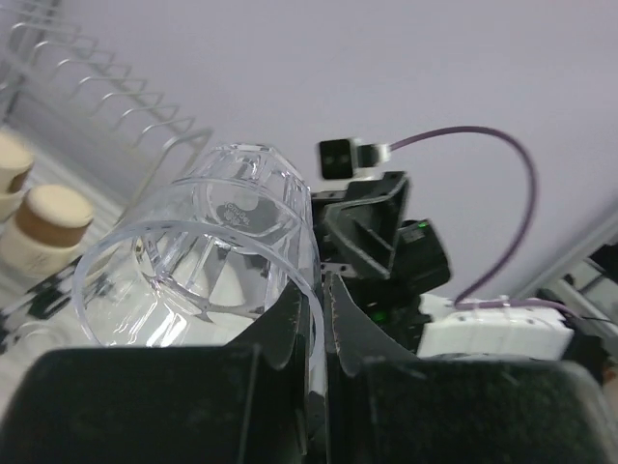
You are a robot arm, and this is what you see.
Q1. Between the spot at pixel [39, 130] and the spot at pixel [576, 94], what's the distance, in millimeters? Use a full sentence.
A1. The actual distance between the spot at pixel [39, 130] and the spot at pixel [576, 94] is close to 949 mm.

Q2. How far off is the spot at pixel [39, 130] from whoever took this picture, in millimeters? Use a full sentence.
A2. From the viewpoint of this photo, the spot at pixel [39, 130] is 679 mm away.

Q3. What is the depth value of the spot at pixel [595, 78], in millimeters? Use a full sentence.
A3. As far as I can tell, the spot at pixel [595, 78] is 623 mm from the camera.

Q4. Where along the depth axis is the spot at pixel [150, 97], counting from the camera, in millimeters? Use a full sentence.
A4. The spot at pixel [150, 97] is at a depth of 673 mm.

Q5. What distance is there between the spot at pixel [595, 78] and the spot at pixel [473, 104], in millimeters? Use a full sentence.
A5. The direct distance between the spot at pixel [595, 78] and the spot at pixel [473, 104] works out to 198 mm.

Q6. Say the depth of the spot at pixel [576, 94]. In millimeters, please. Use a full sentence.
A6. Seen from the camera, the spot at pixel [576, 94] lies at a depth of 633 mm.

